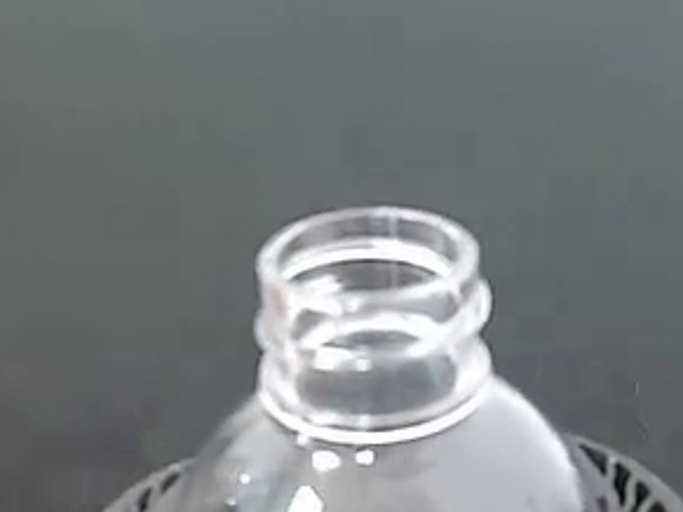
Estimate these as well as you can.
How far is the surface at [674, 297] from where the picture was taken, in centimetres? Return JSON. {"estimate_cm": 26.5}
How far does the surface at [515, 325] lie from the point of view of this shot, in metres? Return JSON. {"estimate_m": 0.259}
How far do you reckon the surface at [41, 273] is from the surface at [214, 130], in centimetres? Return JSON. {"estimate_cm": 7.2}
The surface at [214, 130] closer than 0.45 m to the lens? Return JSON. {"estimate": true}
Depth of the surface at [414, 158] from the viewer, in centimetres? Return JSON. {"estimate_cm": 30.9}
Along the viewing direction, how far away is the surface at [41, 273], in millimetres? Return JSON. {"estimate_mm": 276}
